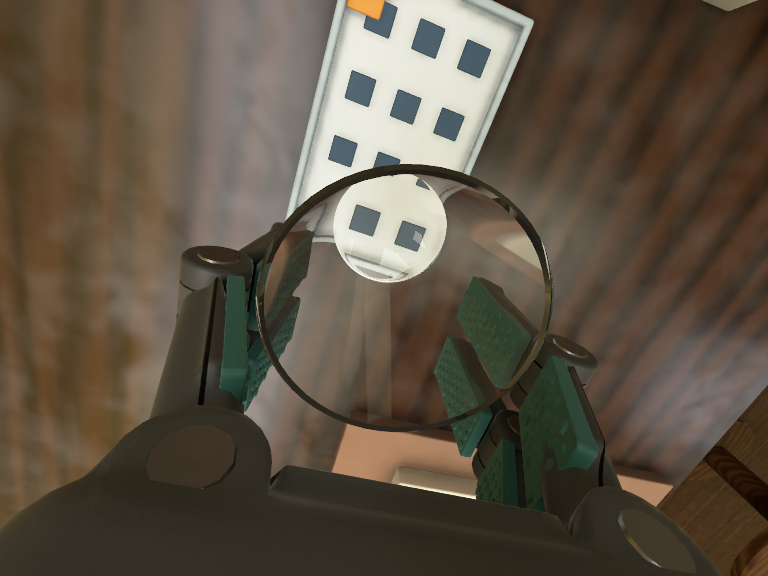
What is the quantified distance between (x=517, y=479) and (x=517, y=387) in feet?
0.079

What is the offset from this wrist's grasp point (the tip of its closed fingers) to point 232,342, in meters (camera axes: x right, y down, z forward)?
(-0.023, -0.005, -0.074)

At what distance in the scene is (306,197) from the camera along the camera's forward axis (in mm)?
232

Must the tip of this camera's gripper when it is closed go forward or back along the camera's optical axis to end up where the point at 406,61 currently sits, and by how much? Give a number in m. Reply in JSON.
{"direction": "forward", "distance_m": 0.075}

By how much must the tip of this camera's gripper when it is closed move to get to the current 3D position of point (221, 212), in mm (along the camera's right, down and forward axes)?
(-116, -69, 114)

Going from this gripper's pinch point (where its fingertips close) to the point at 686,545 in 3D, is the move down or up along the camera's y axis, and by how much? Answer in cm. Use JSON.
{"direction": "down", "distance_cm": 1.9}

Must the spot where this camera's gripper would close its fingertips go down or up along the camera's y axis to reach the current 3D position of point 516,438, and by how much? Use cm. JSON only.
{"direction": "down", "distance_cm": 3.0}

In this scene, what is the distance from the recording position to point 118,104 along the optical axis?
214 mm

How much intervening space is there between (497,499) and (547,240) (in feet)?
0.720

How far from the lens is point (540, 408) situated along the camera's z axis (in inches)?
3.05

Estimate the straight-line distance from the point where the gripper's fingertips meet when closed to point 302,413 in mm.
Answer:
227

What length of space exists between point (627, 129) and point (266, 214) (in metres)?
0.258

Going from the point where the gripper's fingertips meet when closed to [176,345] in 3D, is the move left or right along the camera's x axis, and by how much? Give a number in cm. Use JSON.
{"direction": "left", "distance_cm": 3.4}

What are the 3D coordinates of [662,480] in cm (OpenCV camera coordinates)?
(29.2, 20.2, 35.1)

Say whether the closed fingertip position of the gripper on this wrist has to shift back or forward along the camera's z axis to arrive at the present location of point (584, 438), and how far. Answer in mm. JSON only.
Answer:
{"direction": "back", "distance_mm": 70}

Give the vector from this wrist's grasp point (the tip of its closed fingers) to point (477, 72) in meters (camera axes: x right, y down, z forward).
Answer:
(0.059, -0.146, 0.076)

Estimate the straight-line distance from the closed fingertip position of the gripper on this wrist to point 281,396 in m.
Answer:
0.219

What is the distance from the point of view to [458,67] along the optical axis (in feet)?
0.668

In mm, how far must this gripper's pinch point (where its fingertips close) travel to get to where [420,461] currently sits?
252

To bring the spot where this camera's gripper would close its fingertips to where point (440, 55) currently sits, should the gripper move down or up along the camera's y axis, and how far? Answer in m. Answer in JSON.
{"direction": "up", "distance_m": 0.155}
